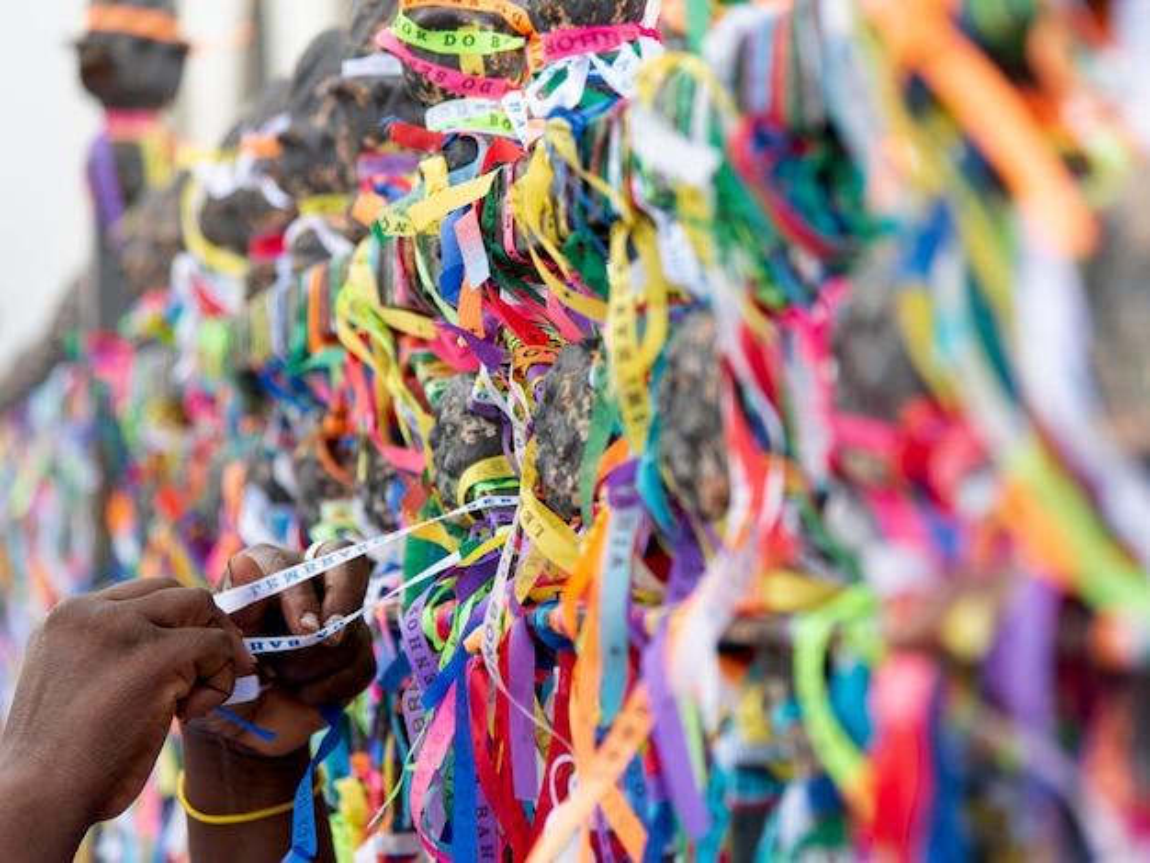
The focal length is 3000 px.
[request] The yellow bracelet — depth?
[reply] 147.5 cm
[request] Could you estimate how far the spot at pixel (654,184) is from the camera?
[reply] 111.8 cm
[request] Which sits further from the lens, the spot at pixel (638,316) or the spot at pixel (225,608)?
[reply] the spot at pixel (225,608)
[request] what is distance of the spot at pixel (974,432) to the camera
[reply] 96.4 cm
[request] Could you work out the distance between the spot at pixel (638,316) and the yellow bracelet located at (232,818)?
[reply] 43.0 cm
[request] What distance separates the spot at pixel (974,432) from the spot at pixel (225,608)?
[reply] 52.0 cm
